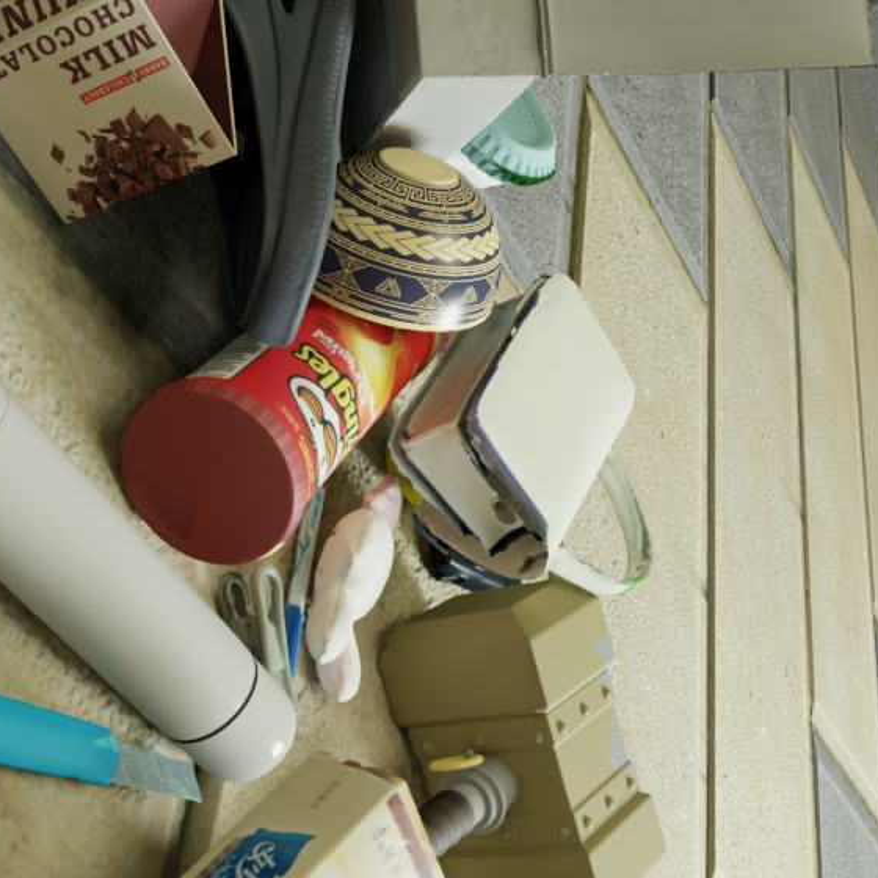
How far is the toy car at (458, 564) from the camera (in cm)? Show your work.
Edges: (418, 530), (514, 585)
Actual size across the view ≈ 7.0 cm
Size in pixels = √((514 − 418)² + (585 − 530)²) = 111 px
Focal length ≈ 1440 px
Distance from the camera = focal length × actual size / size in pixels = 1440 × 7.0 / 111 = 90.8 cm
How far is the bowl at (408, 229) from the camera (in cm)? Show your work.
Edges: (322, 257), (502, 256)
Actual size across the view ≈ 9.0 cm
Size in pixels = √((502 − 322)² + (257 − 256)²) = 180 px
Distance from the camera = focal length × actual size / size in pixels = 1440 × 9.0 / 180 = 72.0 cm
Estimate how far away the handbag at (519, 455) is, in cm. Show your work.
Edges: (537, 280), (535, 579)
Actual size across the view ≈ 16.6 cm
Size in pixels = √((537 − 535)² + (579 − 280)²) = 299 px
Distance from the camera = focal length × actual size / size in pixels = 1440 × 16.6 / 299 = 79.9 cm
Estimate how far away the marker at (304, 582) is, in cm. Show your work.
Edges: (324, 486), (293, 681)
Actual size across the view ≈ 10.2 cm
Size in pixels = √((324 − 293)² + (681 − 486)²) = 197 px
Distance from the camera = focal length × actual size / size in pixels = 1440 × 10.2 / 197 = 74.6 cm
